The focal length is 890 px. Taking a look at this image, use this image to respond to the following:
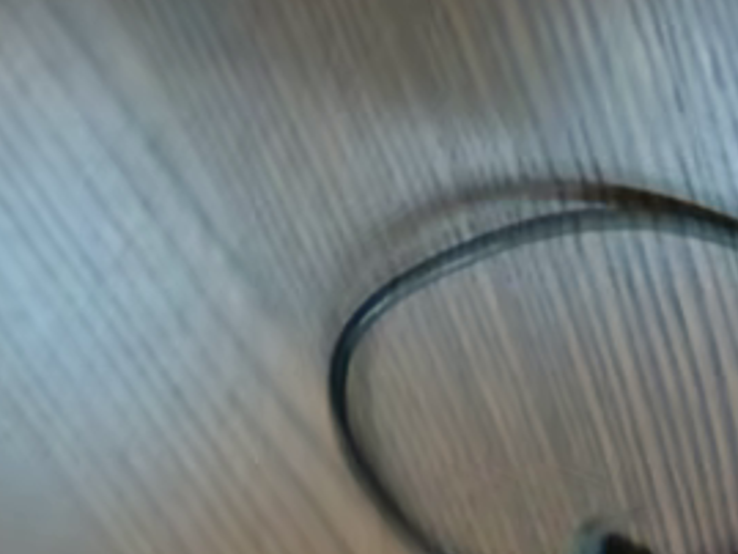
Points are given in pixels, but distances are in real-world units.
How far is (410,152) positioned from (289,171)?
0.090ft

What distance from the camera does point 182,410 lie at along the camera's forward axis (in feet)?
0.773

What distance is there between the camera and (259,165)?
20.2 cm

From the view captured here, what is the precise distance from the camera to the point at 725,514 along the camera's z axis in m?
0.235

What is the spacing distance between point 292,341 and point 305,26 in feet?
0.257

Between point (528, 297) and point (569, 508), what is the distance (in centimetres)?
6.3

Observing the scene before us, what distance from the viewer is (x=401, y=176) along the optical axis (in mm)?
200

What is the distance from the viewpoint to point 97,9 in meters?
0.188

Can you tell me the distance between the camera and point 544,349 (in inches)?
8.56

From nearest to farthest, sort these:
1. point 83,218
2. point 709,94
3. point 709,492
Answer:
1. point 709,94
2. point 83,218
3. point 709,492

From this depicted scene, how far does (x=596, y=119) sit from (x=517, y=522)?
110mm

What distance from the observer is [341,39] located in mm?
187

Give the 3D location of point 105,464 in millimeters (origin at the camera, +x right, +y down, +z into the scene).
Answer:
(-75, 54, 248)

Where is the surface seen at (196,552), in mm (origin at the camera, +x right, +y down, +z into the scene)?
(-51, 81, 260)

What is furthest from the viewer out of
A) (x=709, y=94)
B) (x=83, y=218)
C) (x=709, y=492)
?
(x=709, y=492)

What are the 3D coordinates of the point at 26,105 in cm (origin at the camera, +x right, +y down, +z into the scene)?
(-8.0, -4.0, 19.9)

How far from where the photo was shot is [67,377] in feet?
0.770

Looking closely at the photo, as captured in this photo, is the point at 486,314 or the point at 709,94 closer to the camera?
the point at 709,94

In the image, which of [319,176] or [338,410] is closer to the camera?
[319,176]

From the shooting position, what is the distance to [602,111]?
0.623 ft

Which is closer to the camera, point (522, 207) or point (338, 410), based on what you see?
point (522, 207)

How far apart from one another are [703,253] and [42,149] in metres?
0.151

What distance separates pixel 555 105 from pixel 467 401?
0.077m
